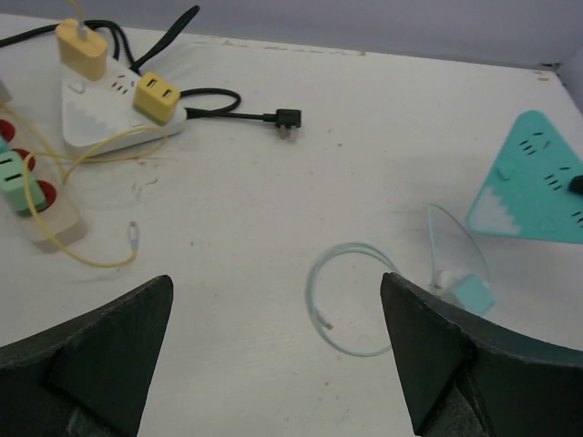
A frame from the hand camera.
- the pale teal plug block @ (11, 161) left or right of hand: left
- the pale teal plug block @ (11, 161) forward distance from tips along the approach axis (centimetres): 16.5
